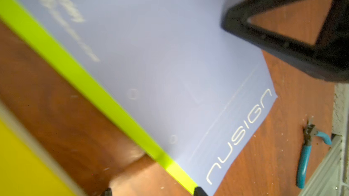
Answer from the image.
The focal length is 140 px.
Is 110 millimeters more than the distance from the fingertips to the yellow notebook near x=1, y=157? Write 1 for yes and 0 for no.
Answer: 1
